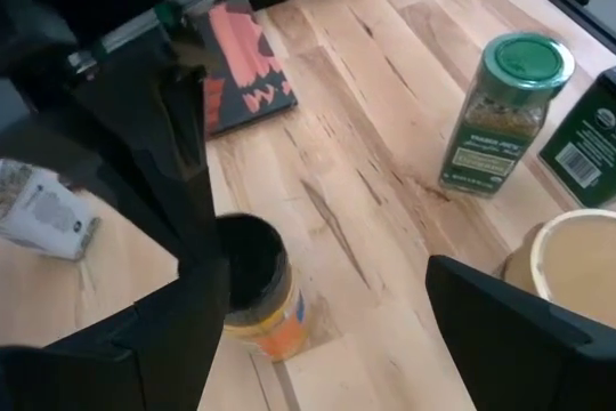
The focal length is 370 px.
<question>How far in the gripper's pointing direction does the white jar at pixel (16, 206) lie beyond the fingertips? A rough figure will do. Use a full sentence.</question>
<answer>The approach depth from the fingertips to the white jar at pixel (16, 206) is about 4 in.</answer>
<question>sideways offset the white jar at pixel (16, 206) vs gripper
A rough figure will do. Use a full sentence.</question>
<answer>In the left-right direction, the white jar at pixel (16, 206) is displaced from the claw by 7 in left.</answer>
